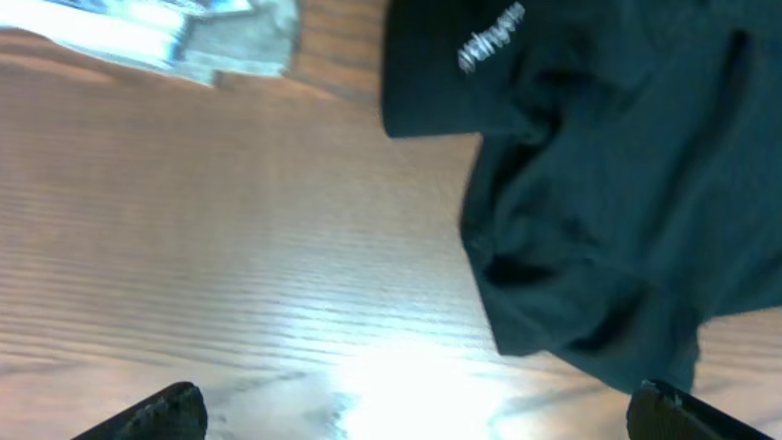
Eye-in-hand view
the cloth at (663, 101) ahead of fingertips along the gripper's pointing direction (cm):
24
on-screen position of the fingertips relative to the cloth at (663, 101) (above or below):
below
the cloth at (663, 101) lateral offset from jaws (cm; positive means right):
16
